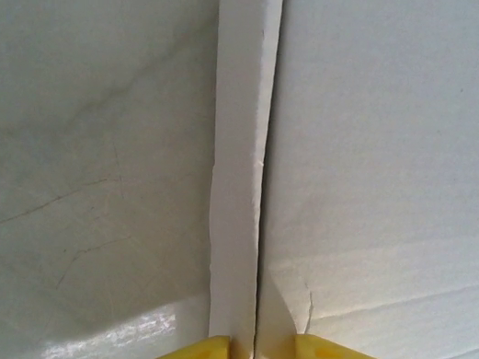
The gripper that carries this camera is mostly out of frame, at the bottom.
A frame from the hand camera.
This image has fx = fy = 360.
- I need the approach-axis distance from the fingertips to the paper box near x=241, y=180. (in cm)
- Something like 1.9cm.
